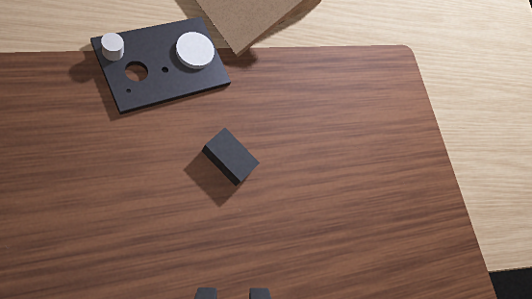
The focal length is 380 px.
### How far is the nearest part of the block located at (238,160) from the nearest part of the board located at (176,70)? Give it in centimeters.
5.5

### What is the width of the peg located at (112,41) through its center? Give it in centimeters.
2.3

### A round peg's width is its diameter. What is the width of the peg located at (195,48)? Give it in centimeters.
4.5

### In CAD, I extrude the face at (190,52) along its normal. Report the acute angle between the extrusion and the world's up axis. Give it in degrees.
0

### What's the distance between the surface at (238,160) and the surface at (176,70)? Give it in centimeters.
12.9

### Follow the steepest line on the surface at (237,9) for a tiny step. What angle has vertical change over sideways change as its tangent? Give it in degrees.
33

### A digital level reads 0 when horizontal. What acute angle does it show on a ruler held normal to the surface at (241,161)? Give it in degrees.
90

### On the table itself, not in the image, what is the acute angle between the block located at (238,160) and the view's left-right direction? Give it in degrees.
42

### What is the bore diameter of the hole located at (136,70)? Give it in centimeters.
2.6

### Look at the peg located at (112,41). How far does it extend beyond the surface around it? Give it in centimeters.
1.9

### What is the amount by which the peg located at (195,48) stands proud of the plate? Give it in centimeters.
0.7

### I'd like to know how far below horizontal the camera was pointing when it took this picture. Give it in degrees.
61

